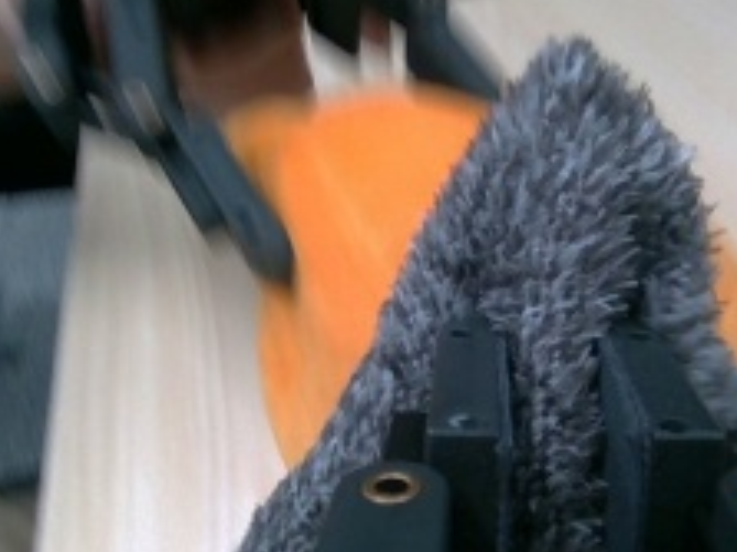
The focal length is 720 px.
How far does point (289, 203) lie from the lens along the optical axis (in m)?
0.141

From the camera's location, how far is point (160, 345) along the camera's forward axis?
0.286 meters

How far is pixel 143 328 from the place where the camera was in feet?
0.966

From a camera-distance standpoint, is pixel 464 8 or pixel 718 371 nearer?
pixel 718 371

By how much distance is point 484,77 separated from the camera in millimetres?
166

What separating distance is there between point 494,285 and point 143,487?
0.594 feet

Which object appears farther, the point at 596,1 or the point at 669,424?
the point at 596,1

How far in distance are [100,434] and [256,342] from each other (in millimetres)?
61

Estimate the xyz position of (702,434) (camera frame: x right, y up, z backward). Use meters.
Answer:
(0.032, -0.015, -0.065)

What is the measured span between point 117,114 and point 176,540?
12.6cm

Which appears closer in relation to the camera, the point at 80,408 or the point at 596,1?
the point at 80,408

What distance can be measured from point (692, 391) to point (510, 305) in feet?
0.084

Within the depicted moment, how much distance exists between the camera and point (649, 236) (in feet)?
0.290

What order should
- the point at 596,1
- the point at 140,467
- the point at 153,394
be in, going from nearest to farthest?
the point at 140,467 < the point at 153,394 < the point at 596,1

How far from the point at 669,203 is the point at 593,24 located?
1.291 feet

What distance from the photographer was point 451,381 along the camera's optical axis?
0.263 feet

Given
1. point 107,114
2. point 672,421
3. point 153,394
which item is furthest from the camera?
point 153,394

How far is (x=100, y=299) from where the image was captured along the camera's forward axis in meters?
0.314

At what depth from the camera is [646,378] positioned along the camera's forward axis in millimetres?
76

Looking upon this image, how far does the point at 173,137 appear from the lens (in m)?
0.159

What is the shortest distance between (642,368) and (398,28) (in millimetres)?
131

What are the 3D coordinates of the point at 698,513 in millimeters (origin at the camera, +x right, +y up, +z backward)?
(33, -23, -66)

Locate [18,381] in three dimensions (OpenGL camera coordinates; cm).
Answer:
(-59.2, -18.4, -131.0)
